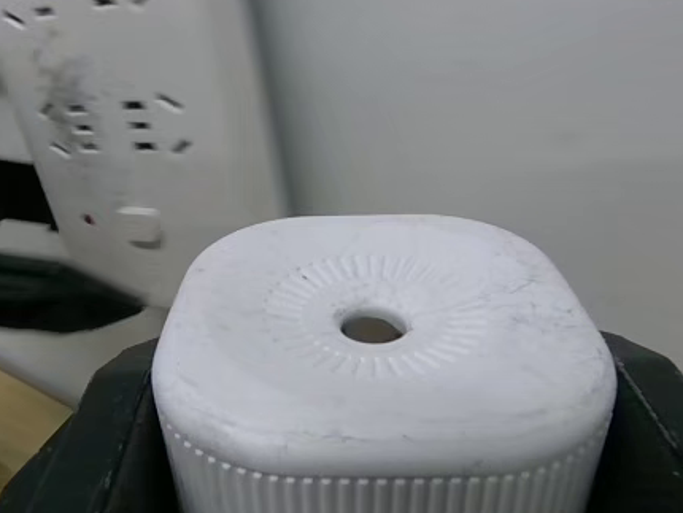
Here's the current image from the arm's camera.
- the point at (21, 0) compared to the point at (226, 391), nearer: point at (226, 391)
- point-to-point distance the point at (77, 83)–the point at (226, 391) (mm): 159
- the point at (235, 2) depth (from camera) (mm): 175
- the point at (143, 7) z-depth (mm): 174
